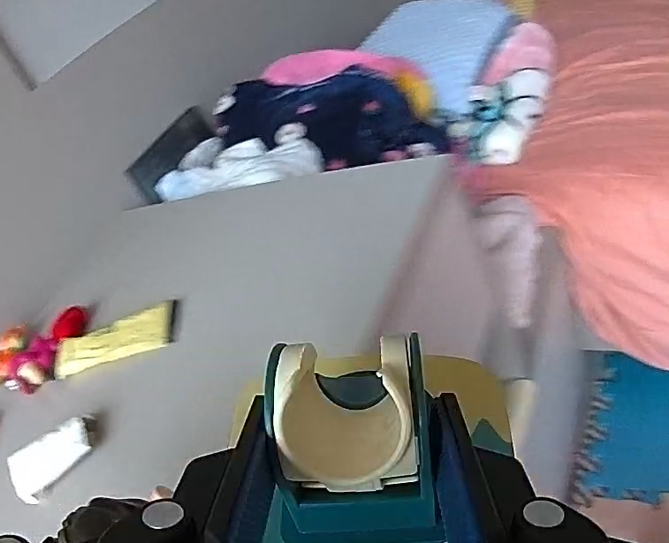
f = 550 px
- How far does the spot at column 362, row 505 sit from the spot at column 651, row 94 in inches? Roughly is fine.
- 39 in
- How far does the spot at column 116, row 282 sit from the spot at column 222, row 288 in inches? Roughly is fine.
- 7 in
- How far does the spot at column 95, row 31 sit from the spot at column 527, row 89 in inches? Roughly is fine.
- 29 in
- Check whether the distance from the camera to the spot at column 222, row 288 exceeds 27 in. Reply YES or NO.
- NO
